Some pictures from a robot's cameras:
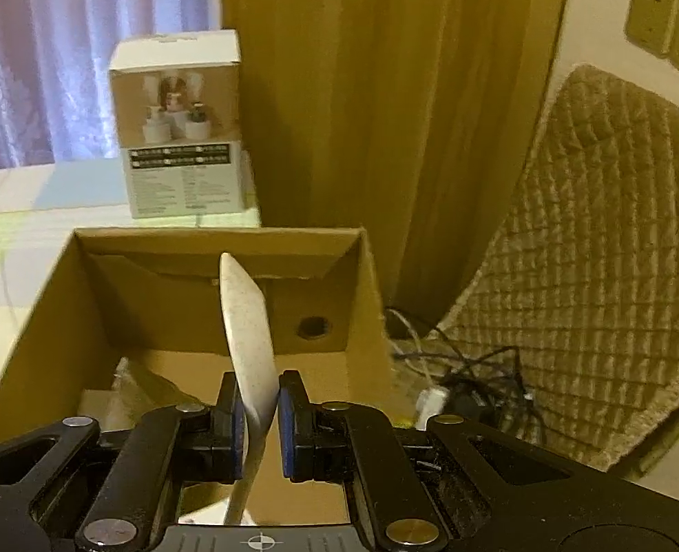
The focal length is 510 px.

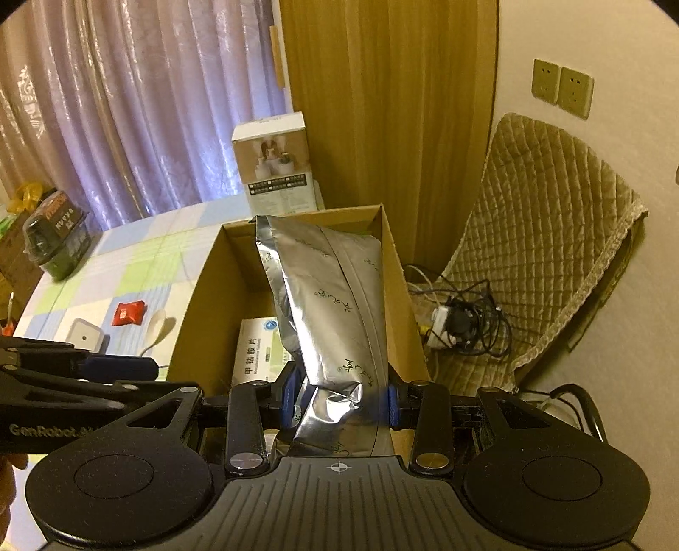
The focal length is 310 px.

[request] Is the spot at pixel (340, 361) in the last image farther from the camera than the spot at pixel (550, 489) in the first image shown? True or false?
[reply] True.
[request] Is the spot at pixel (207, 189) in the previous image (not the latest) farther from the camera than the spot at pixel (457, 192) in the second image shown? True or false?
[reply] False.
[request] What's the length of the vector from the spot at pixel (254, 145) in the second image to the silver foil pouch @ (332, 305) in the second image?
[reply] 49.1 cm.
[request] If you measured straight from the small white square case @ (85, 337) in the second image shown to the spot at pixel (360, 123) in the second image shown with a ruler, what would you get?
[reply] 70.0 cm.
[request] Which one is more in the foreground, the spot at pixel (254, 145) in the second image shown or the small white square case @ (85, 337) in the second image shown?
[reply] The small white square case @ (85, 337) in the second image shown.
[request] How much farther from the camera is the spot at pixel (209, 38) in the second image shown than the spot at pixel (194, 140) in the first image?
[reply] 46.6 cm.
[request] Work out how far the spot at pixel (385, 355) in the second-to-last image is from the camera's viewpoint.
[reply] 27.9 cm.
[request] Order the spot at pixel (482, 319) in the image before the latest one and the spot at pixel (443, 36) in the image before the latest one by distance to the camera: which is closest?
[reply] The spot at pixel (443, 36) in the image before the latest one.
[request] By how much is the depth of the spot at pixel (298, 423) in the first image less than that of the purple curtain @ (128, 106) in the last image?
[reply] 98.9 cm.
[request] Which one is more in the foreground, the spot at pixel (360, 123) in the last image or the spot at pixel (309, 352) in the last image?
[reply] The spot at pixel (309, 352) in the last image.
